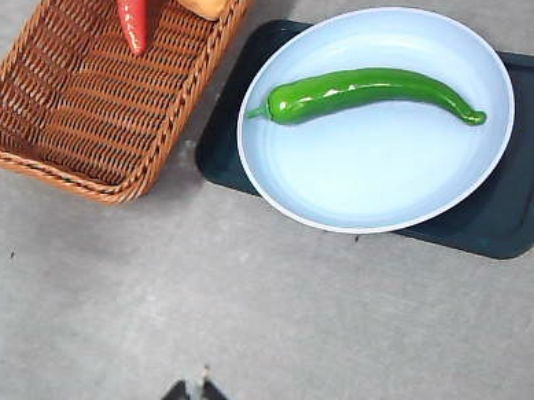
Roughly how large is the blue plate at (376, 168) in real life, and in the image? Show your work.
True size ≈ 19.8 cm
Opposite edges: (237, 143), (512, 97)
Apparent size = √((512 - 237)² + (143 - 97)²) = 279 px
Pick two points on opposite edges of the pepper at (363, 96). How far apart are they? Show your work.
True size ≈ 14.1 cm
Opposite edges: (268, 96), (459, 96)
Apparent size = 459 - 268 = 191 px
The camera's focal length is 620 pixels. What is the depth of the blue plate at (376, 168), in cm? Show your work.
Depth = focal length · true size / apparent size = 620 · 19.8 / 279 = 44.0 cm
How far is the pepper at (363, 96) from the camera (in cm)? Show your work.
Depth = focal length · true size / apparent size = 620 · 14.1 / 191 = 45.8 cm
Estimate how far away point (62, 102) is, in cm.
59.0
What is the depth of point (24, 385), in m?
0.509
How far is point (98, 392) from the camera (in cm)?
48.7
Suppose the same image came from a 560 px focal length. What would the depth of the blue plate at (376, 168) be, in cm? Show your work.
Depth = focal length · true size / apparent size = 560 · 19.8 / 279 = 39.7 cm
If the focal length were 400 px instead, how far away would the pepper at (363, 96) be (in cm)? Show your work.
Depth = focal length · true size / apparent size = 400 · 14.1 / 191 = 29.5 cm
